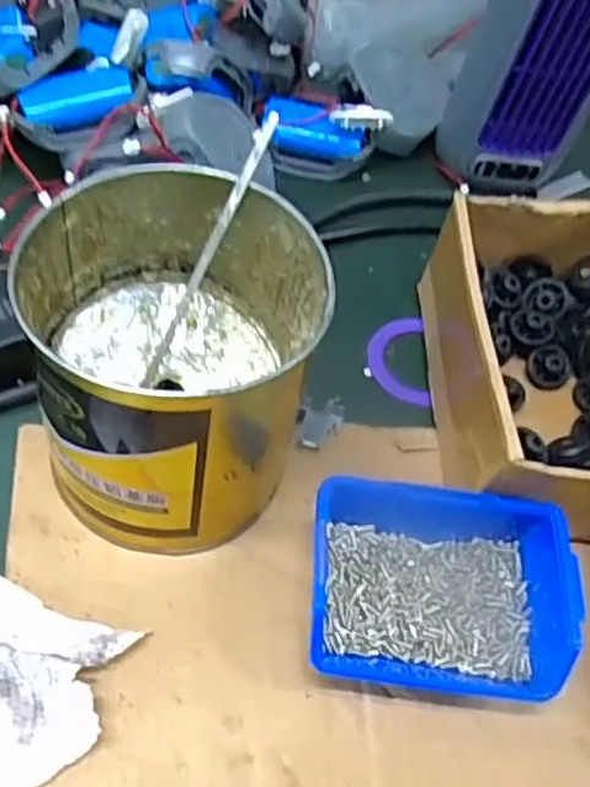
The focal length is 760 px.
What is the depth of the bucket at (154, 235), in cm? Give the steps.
Endpoints: (171, 163), (171, 554)
Real size ≈ 17.6 cm
Size in pixels = 554 − 163 = 391 px
Depth = focal length × real size ÷ size in pixels = 760 × 17.6 ÷ 391 = 34.2 cm
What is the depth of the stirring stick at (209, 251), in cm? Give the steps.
Endpoints: (276, 112), (144, 388)
Real size ≈ 13.1 cm
Size in pixels = √((276 − 144)² + (388 − 112)²) = 306 px
Depth = focal length × real size ÷ size in pixels = 760 × 13.1 ÷ 306 = 32.5 cm
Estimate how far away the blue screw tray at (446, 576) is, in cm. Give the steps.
Endpoints: (311, 588), (583, 588)
Real size ≈ 12.2 cm
Size in pixels = 583 − 311 = 272 px
Depth = focal length × real size ÷ size in pixels = 760 × 12.2 ÷ 272 = 34.1 cm
